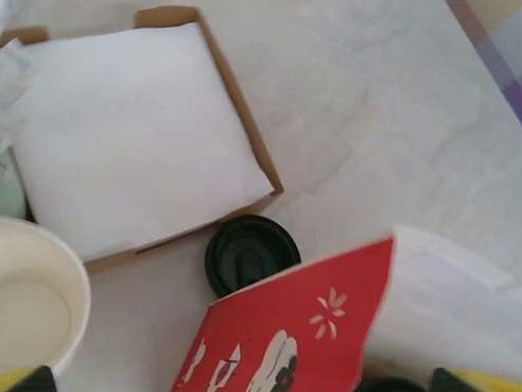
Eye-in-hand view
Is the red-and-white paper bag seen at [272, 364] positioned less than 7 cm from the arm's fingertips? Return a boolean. False
